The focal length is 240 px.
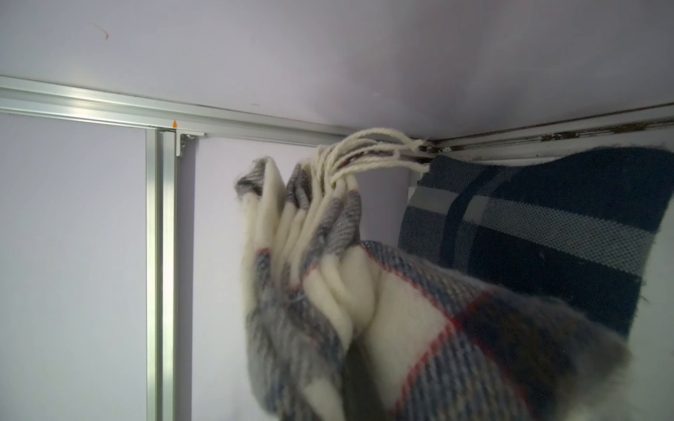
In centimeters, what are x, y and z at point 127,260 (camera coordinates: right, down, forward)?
(-26.6, 6.5, 30.5)

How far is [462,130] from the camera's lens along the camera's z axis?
13.56 inches

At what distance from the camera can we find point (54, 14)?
134 mm

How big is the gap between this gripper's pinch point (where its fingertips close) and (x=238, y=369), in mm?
375

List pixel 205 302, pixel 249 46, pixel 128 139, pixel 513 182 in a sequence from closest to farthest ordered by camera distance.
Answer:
1. pixel 249 46
2. pixel 513 182
3. pixel 128 139
4. pixel 205 302

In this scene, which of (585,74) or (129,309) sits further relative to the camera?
(129,309)

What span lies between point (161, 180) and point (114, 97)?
95 millimetres

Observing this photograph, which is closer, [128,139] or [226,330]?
[128,139]

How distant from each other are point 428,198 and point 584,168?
0.524 feet

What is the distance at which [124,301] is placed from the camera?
0.31m

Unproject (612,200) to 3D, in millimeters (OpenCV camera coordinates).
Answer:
(209, -4, 175)

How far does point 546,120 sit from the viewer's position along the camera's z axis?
0.27 m

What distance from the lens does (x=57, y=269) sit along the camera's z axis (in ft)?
0.92

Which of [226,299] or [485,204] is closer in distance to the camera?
[485,204]

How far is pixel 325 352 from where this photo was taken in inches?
2.99

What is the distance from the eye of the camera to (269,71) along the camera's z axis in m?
0.19

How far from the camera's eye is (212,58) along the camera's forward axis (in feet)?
0.58

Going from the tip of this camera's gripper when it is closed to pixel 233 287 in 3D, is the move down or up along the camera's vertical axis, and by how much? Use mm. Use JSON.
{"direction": "down", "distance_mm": 65}

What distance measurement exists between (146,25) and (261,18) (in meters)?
0.07

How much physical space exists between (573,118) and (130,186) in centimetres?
51.7

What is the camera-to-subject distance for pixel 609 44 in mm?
133

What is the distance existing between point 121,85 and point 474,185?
15.90 inches

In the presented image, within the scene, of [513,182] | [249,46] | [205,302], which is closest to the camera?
[249,46]

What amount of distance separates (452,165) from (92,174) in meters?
0.46

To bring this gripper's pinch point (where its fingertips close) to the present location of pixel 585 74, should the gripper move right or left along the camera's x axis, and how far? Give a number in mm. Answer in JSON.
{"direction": "right", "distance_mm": 177}

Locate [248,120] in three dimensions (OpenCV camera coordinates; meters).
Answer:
(-0.113, -0.108, 0.316)

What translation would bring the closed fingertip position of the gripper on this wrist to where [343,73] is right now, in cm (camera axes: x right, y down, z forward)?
(0.8, -15.0, 9.2)
